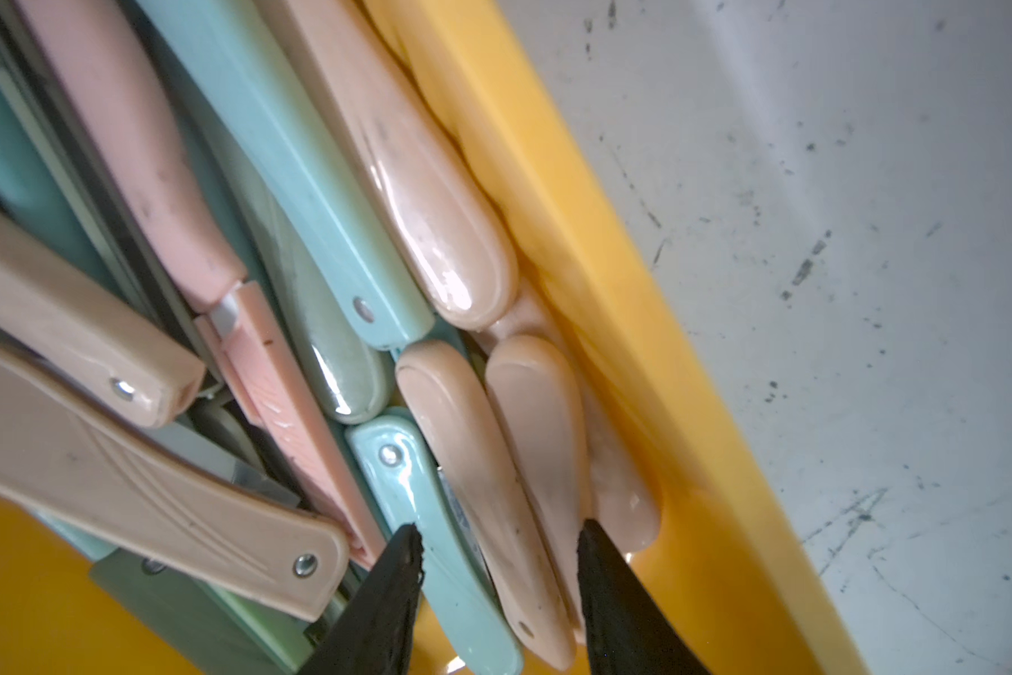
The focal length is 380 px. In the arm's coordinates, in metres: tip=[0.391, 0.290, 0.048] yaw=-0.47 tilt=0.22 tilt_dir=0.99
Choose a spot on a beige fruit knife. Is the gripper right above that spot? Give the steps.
Beige fruit knife: pixel (444, 394)
Going straight down, the gripper lands at: (495, 530)
Error right in the picture ≈ -0.012 m
Error up in the picture ≈ 0.037 m
Picture right, in the arm's axes = (cos(yaw), sin(yaw)) = (cos(-0.47), sin(-0.47)) = (0.892, -0.453)
Picture up, in the arm's axes = (-sin(yaw), cos(yaw)) = (0.453, 0.892)
Move = error right × picture right + error up × picture up = -0.012 × (0.892, -0.453) + 0.037 × (0.453, 0.892) = (0.006, 0.038) m
New position = tip + move = (0.391, 0.290) + (0.006, 0.038) = (0.397, 0.328) m
Distance to move = √(0.006² + 0.038²) = 0.038 m
Lined up (within 0.02 m)? 0.038 ≥ 0.02, so no
